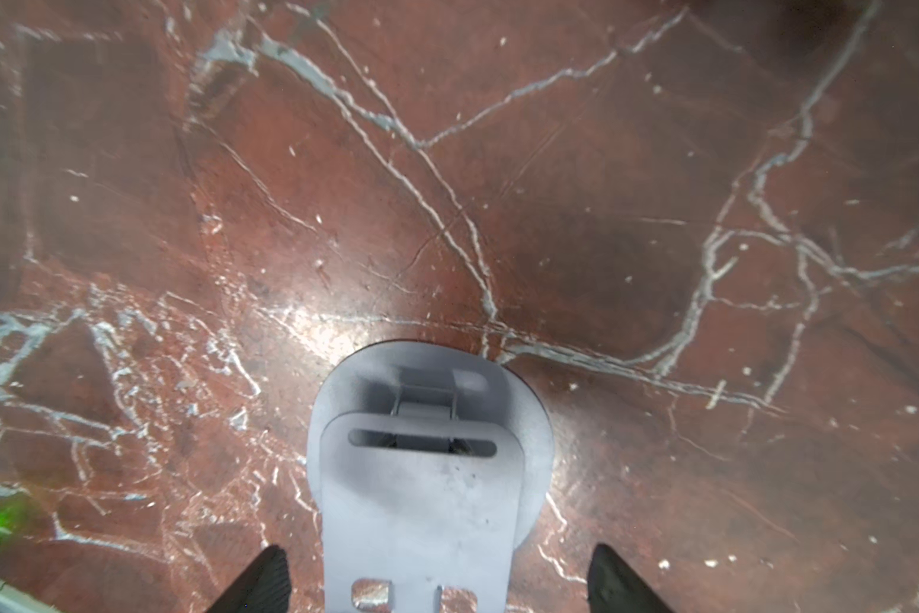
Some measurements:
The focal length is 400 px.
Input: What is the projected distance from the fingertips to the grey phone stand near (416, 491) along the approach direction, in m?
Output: Approximately 0.025 meters
